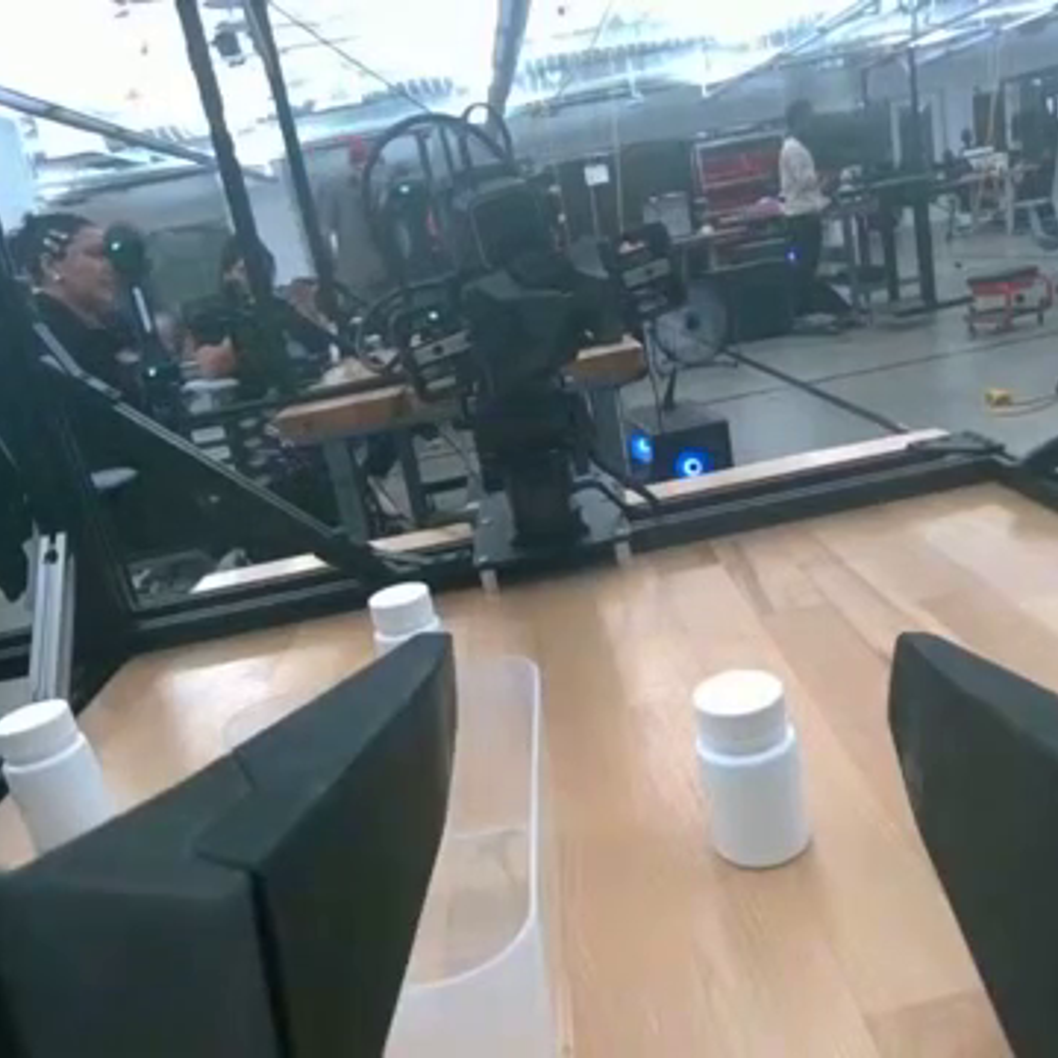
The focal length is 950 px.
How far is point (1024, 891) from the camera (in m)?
0.084
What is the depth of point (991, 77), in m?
5.075
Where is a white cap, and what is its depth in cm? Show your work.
Location: (736, 695)
Edge pixels: (697, 711), (786, 711)
Span in pixels = 786 - 697 = 89 px
Physical span ≈ 3.4 cm
Distance = focal length · physical span / span in pixels = 950 · 3.4 / 89 = 36.3 cm
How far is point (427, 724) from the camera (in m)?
0.090
